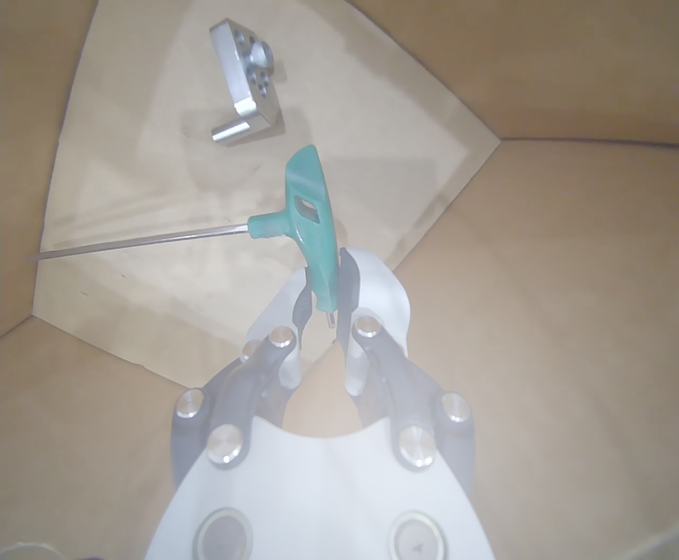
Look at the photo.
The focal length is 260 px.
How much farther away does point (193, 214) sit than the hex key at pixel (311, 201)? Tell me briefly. by 1.8in
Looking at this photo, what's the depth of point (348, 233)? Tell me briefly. 6.3in from the camera.
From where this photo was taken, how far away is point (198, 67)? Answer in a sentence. That's 4.7in.
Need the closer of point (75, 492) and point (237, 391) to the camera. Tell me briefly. Going with point (237, 391).
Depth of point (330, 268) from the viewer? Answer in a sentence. I'd estimate 4.7in.
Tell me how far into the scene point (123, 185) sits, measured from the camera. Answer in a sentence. I'd say 5.7in.
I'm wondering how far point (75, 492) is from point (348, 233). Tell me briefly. Estimated: 8.3in.
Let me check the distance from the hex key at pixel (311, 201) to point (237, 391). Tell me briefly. Around 2.9in, point to point.
